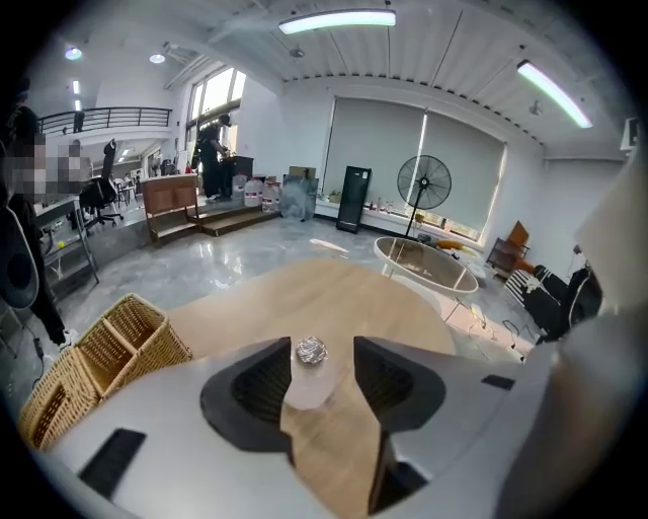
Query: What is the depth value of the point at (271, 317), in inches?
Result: About 11.6in
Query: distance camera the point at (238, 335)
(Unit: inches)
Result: About 9.7in
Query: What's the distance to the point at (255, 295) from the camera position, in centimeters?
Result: About 34.1cm
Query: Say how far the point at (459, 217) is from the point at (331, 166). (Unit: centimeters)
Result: About 282.4cm
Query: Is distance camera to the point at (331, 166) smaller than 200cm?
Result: No
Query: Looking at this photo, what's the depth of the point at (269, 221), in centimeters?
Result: About 255.2cm
